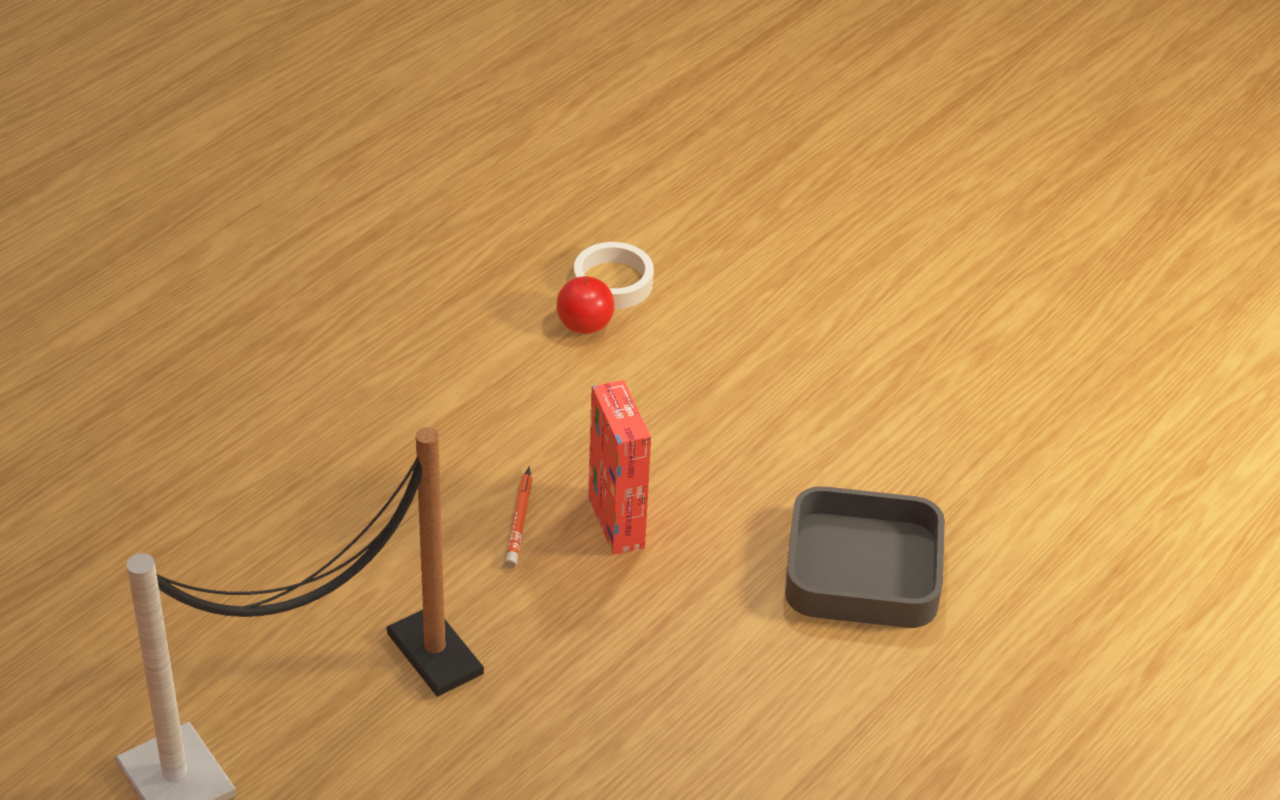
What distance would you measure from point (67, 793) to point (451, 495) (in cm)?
53.7

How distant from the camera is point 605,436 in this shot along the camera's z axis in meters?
2.454

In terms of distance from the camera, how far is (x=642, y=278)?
9.242ft

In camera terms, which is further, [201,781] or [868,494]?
[868,494]

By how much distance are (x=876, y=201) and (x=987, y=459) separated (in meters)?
0.464

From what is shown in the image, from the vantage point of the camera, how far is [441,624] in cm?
237.4

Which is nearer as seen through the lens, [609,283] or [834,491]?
[834,491]

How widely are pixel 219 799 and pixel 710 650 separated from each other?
1.708 feet

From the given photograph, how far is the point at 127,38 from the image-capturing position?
124.81 inches

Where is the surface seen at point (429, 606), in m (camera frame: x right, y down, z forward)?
(-0.210, 0.206, 2.350)

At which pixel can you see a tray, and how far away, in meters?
(865, 557), 2.533 meters

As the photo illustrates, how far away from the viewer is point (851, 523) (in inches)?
101.11

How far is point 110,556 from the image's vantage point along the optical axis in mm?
2499

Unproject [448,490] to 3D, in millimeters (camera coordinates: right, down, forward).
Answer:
(-210, 99, 2586)

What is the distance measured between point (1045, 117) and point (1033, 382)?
0.518 m

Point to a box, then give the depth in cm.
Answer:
(619, 466), 243.3 cm

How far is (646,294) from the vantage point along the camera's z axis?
2.824 meters

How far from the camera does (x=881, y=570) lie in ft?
8.267

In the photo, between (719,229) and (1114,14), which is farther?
(1114,14)
